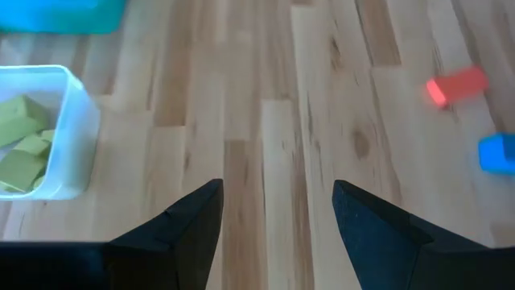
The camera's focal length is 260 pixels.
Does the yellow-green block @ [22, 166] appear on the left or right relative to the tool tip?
Left, no doubt.
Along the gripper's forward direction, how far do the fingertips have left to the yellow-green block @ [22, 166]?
12.7 cm.
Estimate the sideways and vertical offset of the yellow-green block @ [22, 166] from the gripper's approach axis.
You'd move 23.6 cm to the left and 4.5 cm down.
